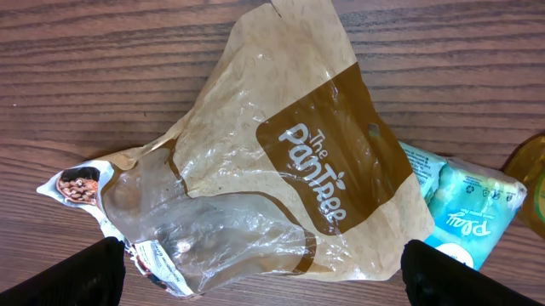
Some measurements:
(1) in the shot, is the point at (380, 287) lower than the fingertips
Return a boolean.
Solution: True
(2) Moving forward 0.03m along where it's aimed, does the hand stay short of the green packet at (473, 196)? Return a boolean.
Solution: True
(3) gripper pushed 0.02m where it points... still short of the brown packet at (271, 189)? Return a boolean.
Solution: True
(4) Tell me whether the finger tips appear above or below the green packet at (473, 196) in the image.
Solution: Below
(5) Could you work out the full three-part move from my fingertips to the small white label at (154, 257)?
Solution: 0.079m to the left / 0.072m down / 0.068m forward
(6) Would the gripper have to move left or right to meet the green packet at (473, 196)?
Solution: Right
